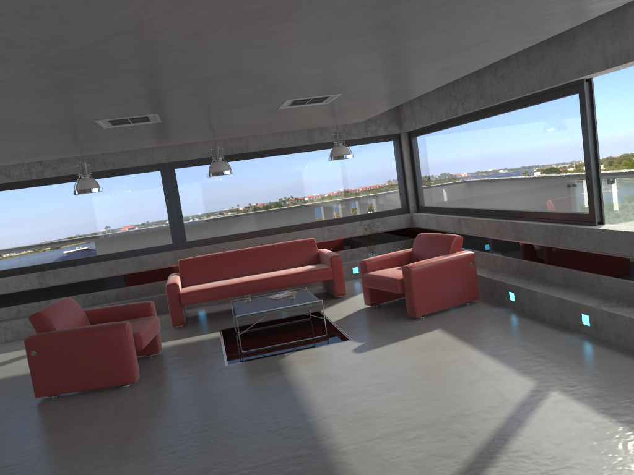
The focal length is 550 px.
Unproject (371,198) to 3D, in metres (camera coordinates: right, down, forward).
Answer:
(1.00, -0.73, 10.17)

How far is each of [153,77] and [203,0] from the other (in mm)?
1423

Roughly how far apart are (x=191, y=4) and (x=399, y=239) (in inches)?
322

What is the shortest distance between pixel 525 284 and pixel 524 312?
33 centimetres

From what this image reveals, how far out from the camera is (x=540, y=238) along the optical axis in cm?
641

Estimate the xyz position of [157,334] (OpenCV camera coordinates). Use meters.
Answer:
(-1.91, 1.17, 6.59)

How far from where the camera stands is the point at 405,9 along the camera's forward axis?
112 inches

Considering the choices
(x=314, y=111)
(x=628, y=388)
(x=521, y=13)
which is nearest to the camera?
(x=521, y=13)

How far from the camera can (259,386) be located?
5136 millimetres

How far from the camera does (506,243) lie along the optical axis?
23.5ft

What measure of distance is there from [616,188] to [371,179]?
4002 millimetres

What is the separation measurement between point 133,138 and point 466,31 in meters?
4.59

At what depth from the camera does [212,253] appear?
28.8 feet

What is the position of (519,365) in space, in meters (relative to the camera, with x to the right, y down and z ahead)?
(1.75, 1.11, 4.76)

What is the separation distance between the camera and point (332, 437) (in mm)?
3925

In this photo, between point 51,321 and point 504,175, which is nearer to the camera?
point 51,321

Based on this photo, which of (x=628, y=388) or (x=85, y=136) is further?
(x=85, y=136)

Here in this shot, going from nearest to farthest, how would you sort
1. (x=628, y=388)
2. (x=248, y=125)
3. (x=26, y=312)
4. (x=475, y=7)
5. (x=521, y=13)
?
(x=475, y=7)
(x=521, y=13)
(x=628, y=388)
(x=248, y=125)
(x=26, y=312)

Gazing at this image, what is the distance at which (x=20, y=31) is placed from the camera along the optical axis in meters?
2.37

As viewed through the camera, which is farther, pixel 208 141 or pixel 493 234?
pixel 208 141

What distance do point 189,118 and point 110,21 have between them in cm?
335

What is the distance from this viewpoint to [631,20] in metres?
4.68

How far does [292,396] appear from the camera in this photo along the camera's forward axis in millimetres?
4775
